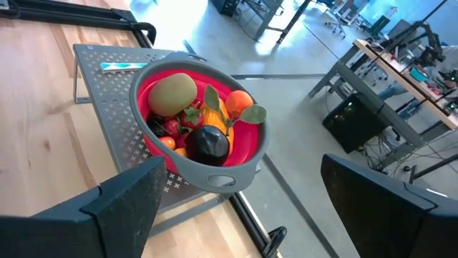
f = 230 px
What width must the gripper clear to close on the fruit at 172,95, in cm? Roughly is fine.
That'd be about 5 cm.
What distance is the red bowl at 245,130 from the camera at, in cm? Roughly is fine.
Looks like 36 cm.
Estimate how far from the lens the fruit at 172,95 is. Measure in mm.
Close to 314 mm.
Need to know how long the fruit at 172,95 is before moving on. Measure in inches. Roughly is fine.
Roughly 3 in.
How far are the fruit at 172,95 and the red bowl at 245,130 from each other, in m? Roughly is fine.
Roughly 0.12 m in a straight line.
